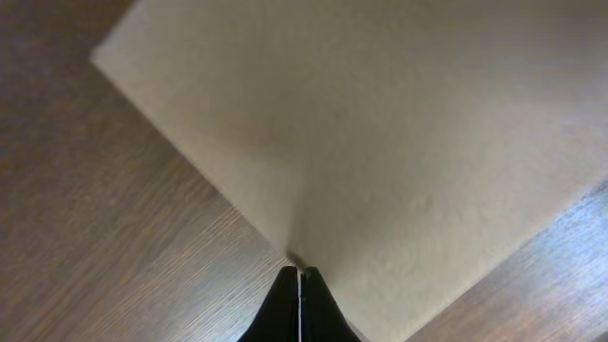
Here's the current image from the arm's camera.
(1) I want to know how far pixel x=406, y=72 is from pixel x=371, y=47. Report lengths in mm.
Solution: 26 millimeters
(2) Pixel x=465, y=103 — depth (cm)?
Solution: 19.0 centimeters
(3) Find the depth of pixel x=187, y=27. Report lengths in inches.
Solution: 7.1 inches
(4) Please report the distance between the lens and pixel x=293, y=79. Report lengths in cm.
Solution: 18.3 centimeters
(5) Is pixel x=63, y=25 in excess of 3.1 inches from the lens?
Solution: Yes
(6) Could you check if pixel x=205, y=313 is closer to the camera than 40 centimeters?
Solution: Yes
